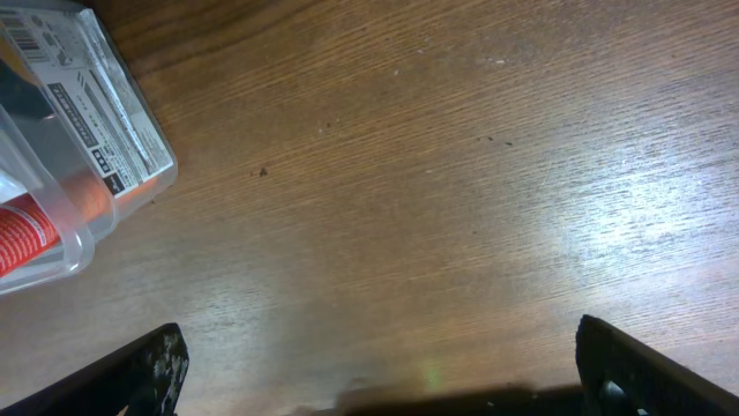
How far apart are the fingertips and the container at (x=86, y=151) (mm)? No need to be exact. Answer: The fingertips are 170mm from the container.
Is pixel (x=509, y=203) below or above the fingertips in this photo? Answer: Pixel (x=509, y=203) appears above the fingertips in the photo.
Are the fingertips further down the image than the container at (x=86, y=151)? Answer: Yes.
